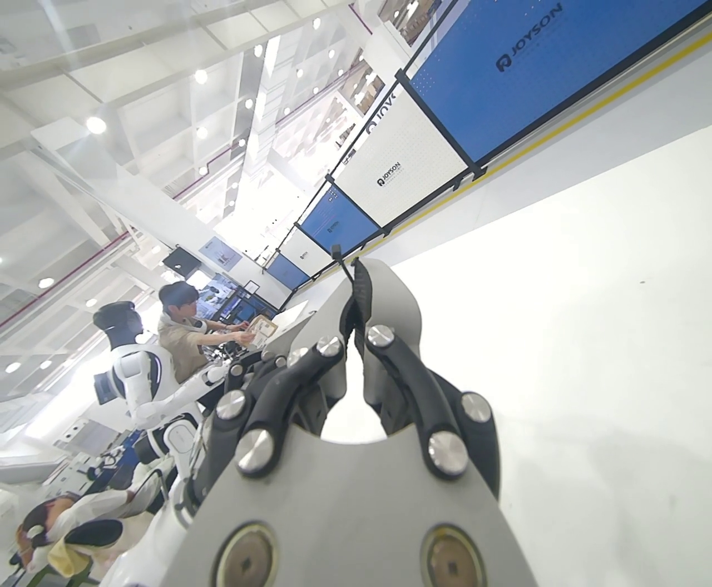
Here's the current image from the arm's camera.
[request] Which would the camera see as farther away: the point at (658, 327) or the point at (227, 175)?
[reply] The point at (227, 175).
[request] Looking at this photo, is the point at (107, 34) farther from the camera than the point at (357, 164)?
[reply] Yep.
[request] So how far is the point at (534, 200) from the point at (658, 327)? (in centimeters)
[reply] ~156 cm.
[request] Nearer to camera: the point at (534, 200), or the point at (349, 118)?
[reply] The point at (534, 200).
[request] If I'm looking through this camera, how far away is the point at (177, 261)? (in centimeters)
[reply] ~482 cm.
